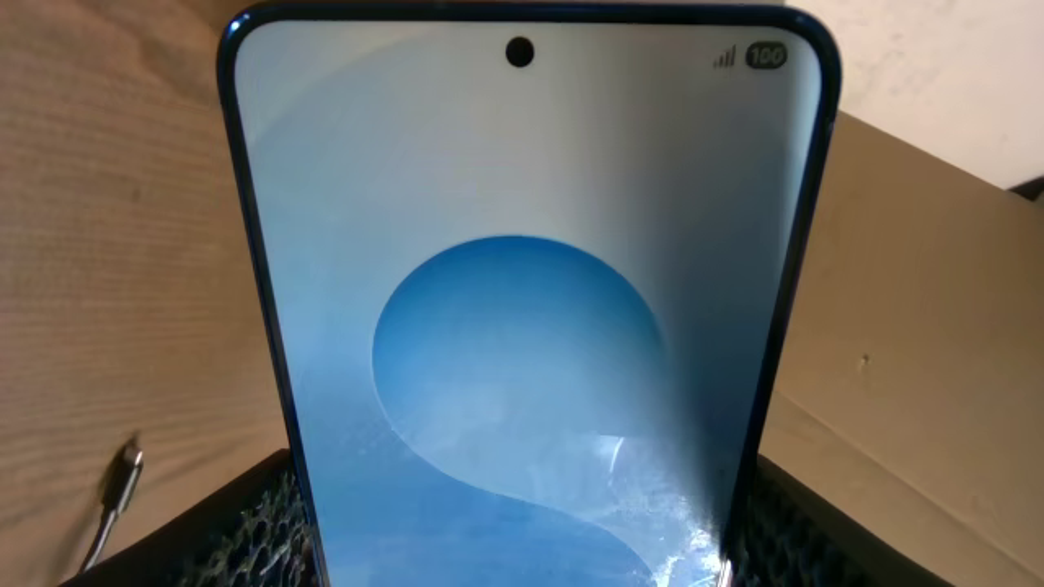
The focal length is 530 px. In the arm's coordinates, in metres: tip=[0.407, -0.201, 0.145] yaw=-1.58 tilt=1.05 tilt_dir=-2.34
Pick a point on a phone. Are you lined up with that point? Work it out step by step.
Phone: at (530, 168)
Where the gripper would land if lowered vertically: (520, 481)
Gap right in the picture ≈ 0.027 m
Gap up in the picture ≈ 0.045 m
Picture right, in the arm's axes = (cos(yaw), sin(yaw)) = (cos(-1.58), sin(-1.58)) = (-0.009, -1.000)
Picture up, in the arm's axes = (-sin(yaw), cos(yaw)) = (1.000, -0.009)
Move = gap right × picture right + gap up × picture up = 0.027 × (-0.009, -1.000) + 0.045 × (1.000, -0.009) = (0.045, -0.027) m
Goal = tip + move = (0.407, -0.201) + (0.045, -0.027) = (0.452, -0.228) m
Distance to move = √(0.045² + (-0.027)²) = 0.052 m
Lined up (within 0.02 m)? 0.052 ≥ 0.02, so no
